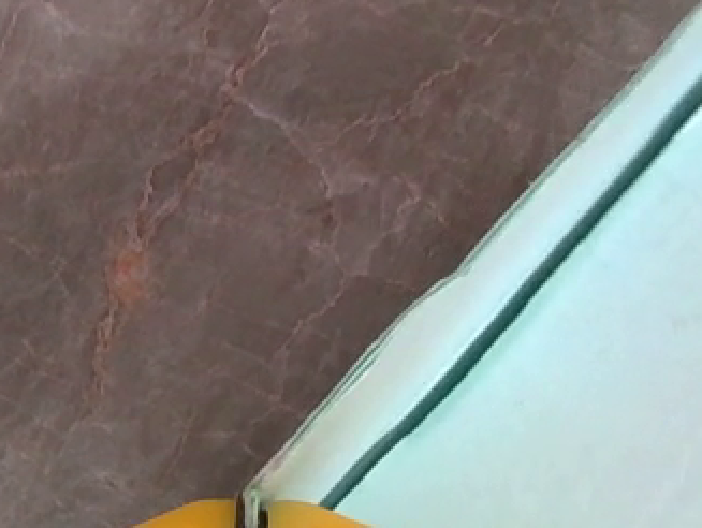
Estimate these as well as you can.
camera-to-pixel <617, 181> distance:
16.0 centimetres
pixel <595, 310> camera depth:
14.5 centimetres
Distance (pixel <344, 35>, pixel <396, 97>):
2.5 centimetres
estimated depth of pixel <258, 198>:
23.3 centimetres
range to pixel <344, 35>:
25.8 centimetres
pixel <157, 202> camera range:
22.5 centimetres
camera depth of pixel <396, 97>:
25.6 centimetres
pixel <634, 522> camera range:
12.9 centimetres
